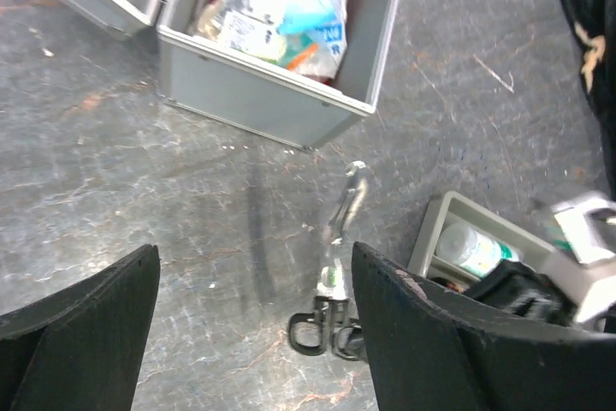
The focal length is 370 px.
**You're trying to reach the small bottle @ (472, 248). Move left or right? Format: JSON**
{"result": "right"}

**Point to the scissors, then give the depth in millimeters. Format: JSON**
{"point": [336, 273], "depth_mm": 264}

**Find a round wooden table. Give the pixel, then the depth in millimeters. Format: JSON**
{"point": null, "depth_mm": null}

